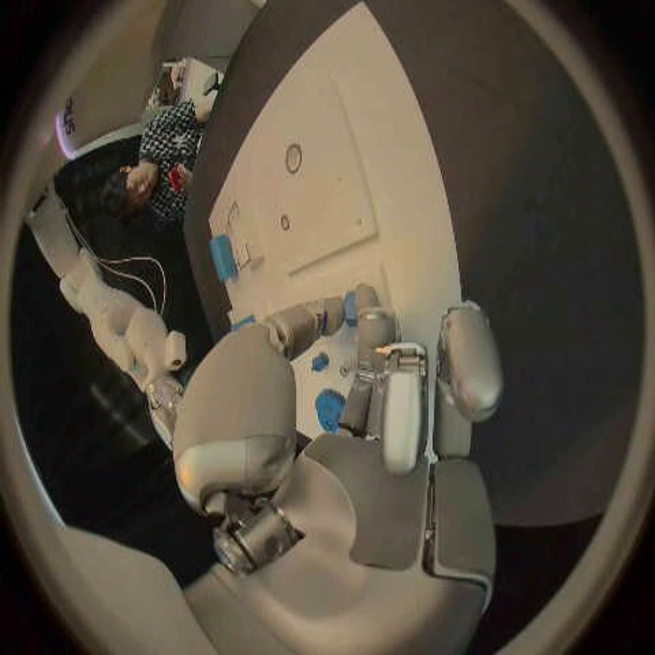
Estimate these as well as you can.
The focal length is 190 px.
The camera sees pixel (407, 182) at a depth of 10.4 cm.
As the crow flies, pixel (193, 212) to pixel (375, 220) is 52.0 cm.
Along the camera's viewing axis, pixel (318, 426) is 27.7 cm out.
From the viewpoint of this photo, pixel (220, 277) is 26.5 cm away.
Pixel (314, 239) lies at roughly 15.9 cm from the camera.
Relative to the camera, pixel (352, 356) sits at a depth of 17.9 cm.
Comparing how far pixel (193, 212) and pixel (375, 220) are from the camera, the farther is pixel (193, 212).
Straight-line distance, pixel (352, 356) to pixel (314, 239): 9.6 cm.
